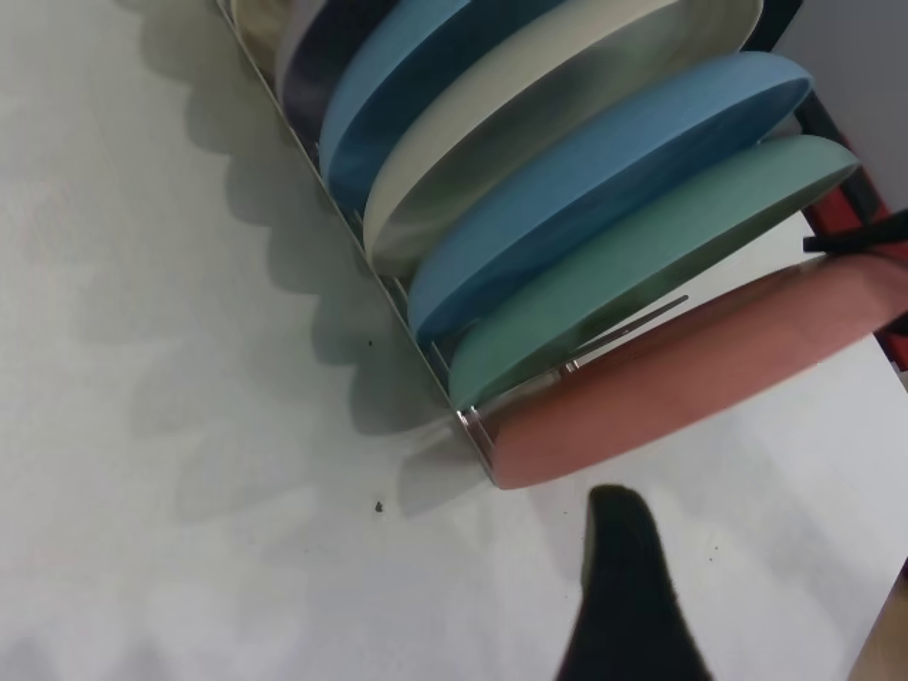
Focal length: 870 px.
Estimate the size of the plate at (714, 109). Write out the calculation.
Actual size ~ 16.4 cm
Edge pixels: (410, 298), (785, 60)
Size in the image = sqrt((785 - 410)**2 + (298 - 60)**2) = 444 px
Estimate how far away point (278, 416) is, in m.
0.372
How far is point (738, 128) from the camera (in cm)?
32.3
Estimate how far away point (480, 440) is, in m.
0.429
